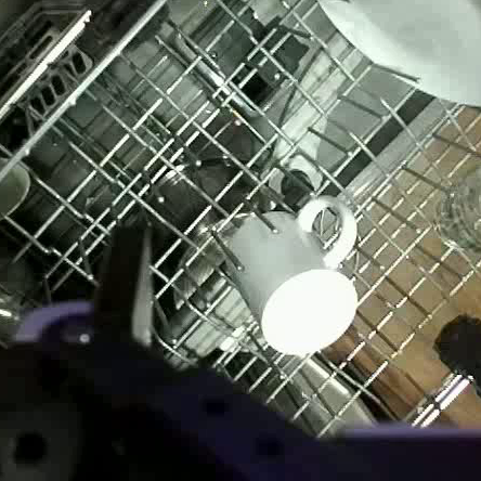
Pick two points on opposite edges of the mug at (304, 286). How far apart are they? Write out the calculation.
Actual size ≈ 12.1 cm
Opposite edges: (282, 211), (322, 347)
Size in pixels = √((322 − 282)² + (347 − 211)²) = 142 px
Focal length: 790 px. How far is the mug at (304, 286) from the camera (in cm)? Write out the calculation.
Depth = focal length × actual size ÷ size in pixels = 790 × 12.1 ÷ 142 = 67.3 cm
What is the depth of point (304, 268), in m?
0.625
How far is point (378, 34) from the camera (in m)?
0.671
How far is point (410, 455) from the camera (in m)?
0.093
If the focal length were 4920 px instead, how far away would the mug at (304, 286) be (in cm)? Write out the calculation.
Depth = focal length × actual size ÷ size in pixels = 4920 × 12.1 ÷ 142 = 419.2 cm
